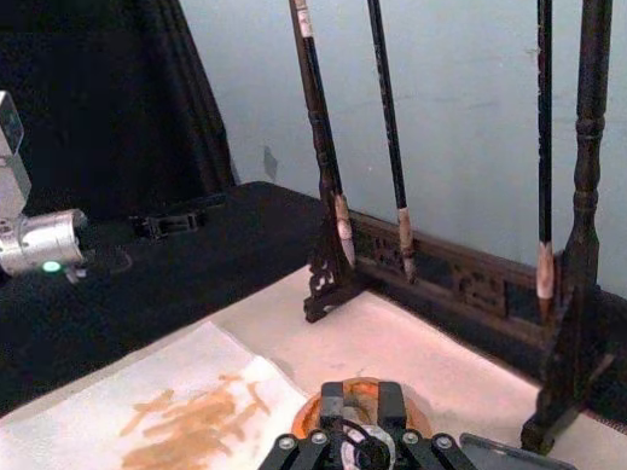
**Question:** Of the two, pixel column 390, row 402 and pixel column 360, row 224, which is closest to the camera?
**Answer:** pixel column 390, row 402

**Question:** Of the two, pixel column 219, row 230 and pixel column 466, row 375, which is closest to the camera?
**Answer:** pixel column 466, row 375

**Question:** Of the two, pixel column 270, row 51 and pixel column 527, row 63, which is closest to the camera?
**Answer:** pixel column 527, row 63

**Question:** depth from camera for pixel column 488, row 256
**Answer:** 33.4 cm

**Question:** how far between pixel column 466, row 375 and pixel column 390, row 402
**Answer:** 25.3 cm

